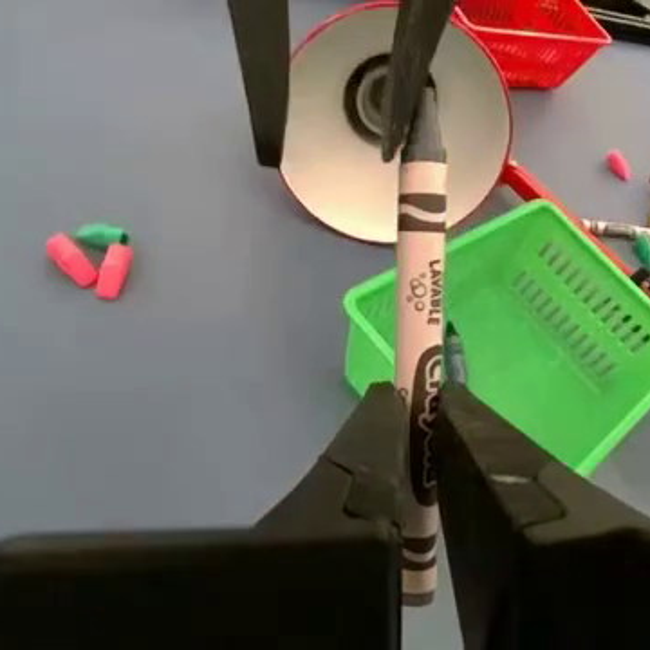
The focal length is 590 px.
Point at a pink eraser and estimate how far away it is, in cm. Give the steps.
Position in the image: (65, 253)
Edges: (49, 237), (93, 280)
Apparent span = sqrt((93 - 49)^2 + (280 - 237)^2) = 62 px
True span: about 2.7 cm
Depth = focal length * true span / apparent span = 590 * 2.7 / 62 = 25.7 cm
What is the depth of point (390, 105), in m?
0.10
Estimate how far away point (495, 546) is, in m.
0.07
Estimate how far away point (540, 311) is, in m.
0.34
